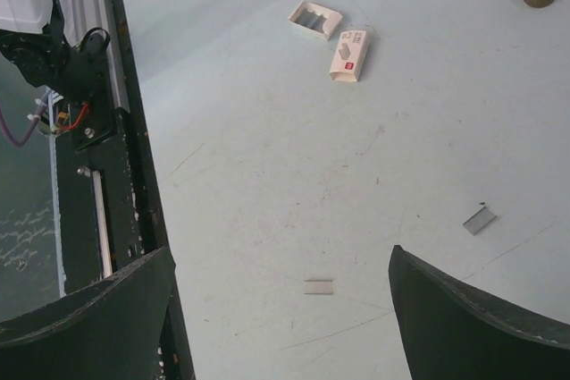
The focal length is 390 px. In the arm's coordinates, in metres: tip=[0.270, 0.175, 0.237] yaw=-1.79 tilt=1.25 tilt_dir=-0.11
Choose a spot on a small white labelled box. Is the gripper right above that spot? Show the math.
Small white labelled box: pixel (352, 46)
Going straight down, the gripper lands at: (361, 311)
Offset right in the image: about 0.013 m (measured parallel to the ground, though from here the point appears left of the landing spot)
Offset up in the image: about 0.278 m
Image right, in the arm's axes = (cos(yaw), sin(yaw)) = (cos(-1.79), sin(-1.79)) = (-0.217, -0.976)
Image up, in the arm's axes = (-sin(yaw), cos(yaw)) = (0.976, -0.217)
Move = offset right * image right + offset up * image up = 0.013 * (-0.217, -0.976) + 0.278 * (0.976, -0.217) = (0.269, -0.073) m
Goal = tip + move = (0.270, 0.175) + (0.269, -0.073) = (0.539, 0.102) m
Distance to move = sqrt(0.269^2 + (-0.073)^2) = 0.279 m
Lined up (within 0.02 m)? 0.279 >= 0.02, so no
